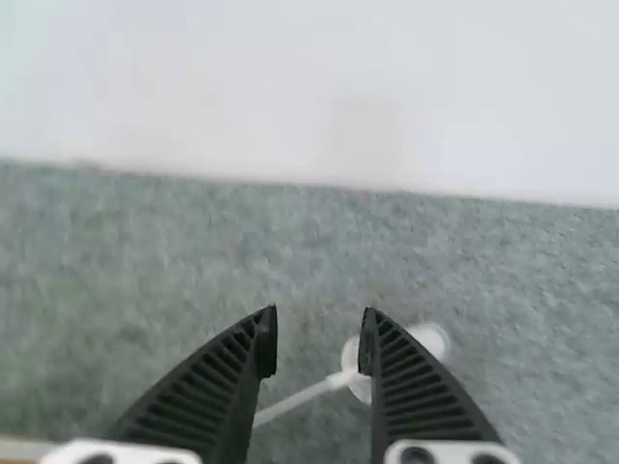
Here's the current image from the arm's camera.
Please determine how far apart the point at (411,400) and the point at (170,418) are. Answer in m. 0.048 m
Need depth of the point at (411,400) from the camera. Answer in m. 0.091 m
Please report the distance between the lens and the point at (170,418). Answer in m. 0.085 m
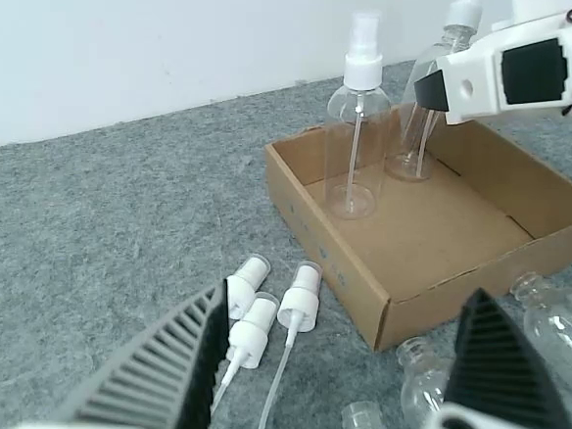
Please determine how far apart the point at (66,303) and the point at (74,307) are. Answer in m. 0.009 m
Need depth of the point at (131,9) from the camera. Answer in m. 0.484 m
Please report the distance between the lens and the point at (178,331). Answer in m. 0.099 m
